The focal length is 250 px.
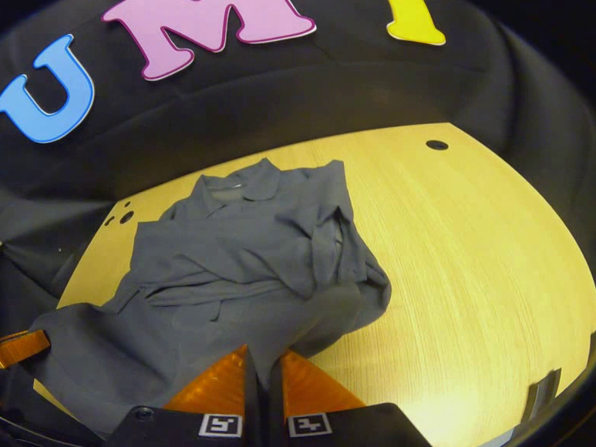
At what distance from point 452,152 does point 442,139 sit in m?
0.076

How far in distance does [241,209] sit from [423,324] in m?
0.379

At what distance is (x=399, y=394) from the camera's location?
0.584 ft

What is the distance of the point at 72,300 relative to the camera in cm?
39.2

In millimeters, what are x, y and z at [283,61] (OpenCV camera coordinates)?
(-11, -373, 399)

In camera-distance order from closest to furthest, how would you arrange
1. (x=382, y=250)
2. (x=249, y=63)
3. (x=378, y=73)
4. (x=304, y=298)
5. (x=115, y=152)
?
(x=304, y=298), (x=382, y=250), (x=249, y=63), (x=378, y=73), (x=115, y=152)

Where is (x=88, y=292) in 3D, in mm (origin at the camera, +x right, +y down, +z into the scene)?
(-481, 175, 399)

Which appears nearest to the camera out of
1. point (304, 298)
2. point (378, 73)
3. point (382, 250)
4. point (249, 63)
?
point (304, 298)

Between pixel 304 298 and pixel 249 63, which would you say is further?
pixel 249 63

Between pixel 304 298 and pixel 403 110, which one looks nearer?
pixel 304 298

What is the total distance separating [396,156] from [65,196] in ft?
3.325

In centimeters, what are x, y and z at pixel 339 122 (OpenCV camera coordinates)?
(11.4, -28.9, 57.8)

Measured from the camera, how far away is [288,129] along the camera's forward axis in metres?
0.580

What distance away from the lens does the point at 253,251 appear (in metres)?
0.337

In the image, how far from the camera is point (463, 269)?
0.268m

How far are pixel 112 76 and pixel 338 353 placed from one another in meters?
0.669

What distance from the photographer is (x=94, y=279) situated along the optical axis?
43.2cm

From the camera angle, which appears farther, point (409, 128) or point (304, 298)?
point (409, 128)

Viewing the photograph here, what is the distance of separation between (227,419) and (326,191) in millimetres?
384

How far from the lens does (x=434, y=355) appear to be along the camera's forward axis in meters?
0.200

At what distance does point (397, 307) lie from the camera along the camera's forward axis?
258 mm

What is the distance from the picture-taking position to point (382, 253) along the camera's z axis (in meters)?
0.322

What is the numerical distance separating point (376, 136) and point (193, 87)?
0.450 metres
